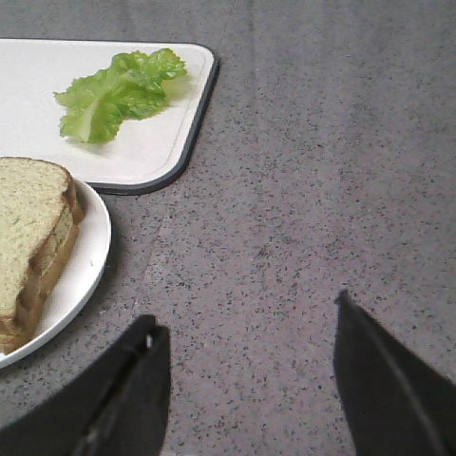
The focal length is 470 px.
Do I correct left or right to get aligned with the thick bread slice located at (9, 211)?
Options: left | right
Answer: left
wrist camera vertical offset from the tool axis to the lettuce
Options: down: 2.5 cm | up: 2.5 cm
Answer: up: 2.5 cm
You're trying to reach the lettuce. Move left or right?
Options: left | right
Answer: left
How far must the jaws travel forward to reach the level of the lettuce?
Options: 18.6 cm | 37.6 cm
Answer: 37.6 cm
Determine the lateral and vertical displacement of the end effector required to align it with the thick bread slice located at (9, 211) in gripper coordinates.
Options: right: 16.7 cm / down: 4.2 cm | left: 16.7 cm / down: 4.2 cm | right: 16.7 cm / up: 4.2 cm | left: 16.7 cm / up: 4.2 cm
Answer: left: 16.7 cm / down: 4.2 cm
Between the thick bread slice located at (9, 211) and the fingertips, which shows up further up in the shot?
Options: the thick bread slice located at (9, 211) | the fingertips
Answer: the thick bread slice located at (9, 211)
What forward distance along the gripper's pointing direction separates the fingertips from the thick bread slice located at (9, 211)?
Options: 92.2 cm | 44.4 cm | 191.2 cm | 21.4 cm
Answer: 21.4 cm
